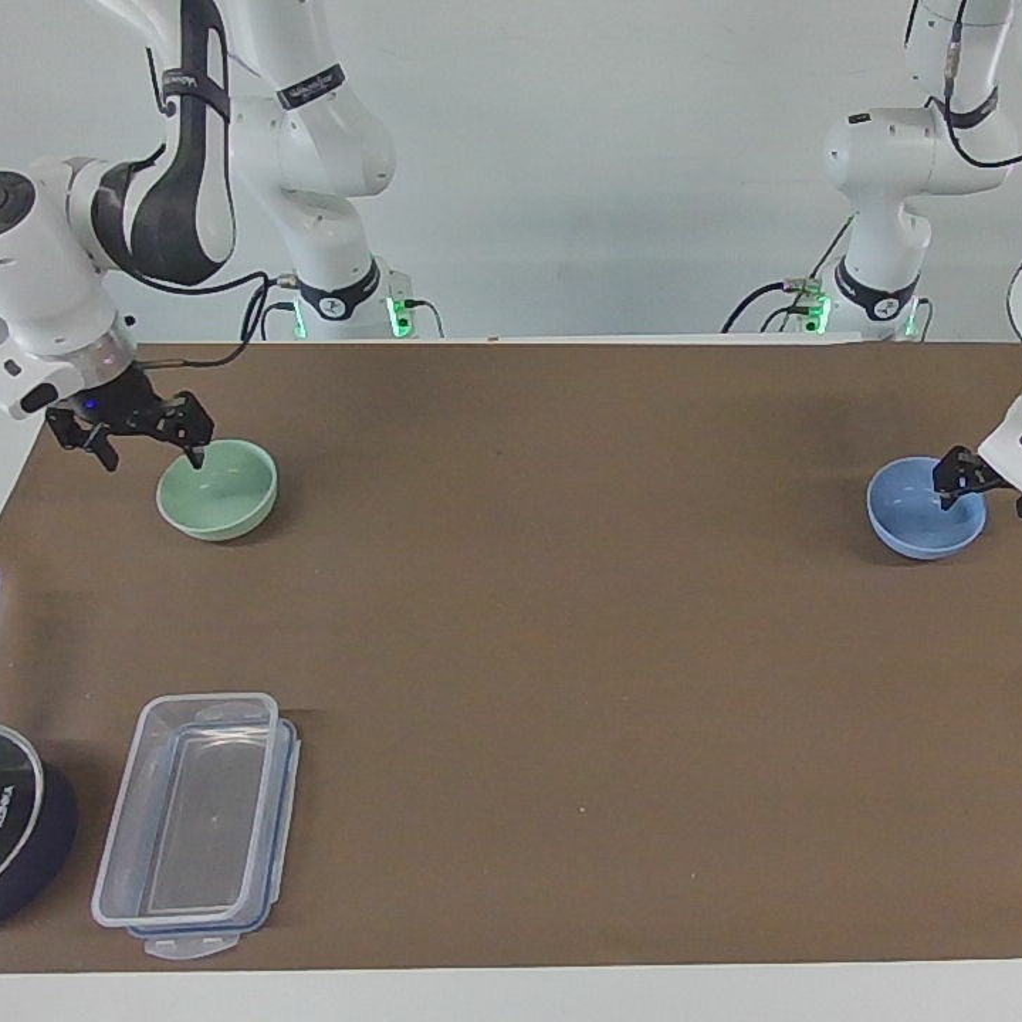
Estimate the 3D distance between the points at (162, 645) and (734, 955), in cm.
68.0
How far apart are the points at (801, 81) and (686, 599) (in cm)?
109.6
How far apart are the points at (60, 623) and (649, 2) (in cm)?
129.7
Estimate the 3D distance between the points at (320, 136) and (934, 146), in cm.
77.1
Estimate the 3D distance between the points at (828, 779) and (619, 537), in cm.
36.2
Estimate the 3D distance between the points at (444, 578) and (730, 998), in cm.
52.5
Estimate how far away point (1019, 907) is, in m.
0.820
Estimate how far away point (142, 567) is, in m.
1.018
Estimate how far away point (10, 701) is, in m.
0.916
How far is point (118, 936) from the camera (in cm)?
78.9
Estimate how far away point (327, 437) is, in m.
1.138
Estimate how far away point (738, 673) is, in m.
0.955
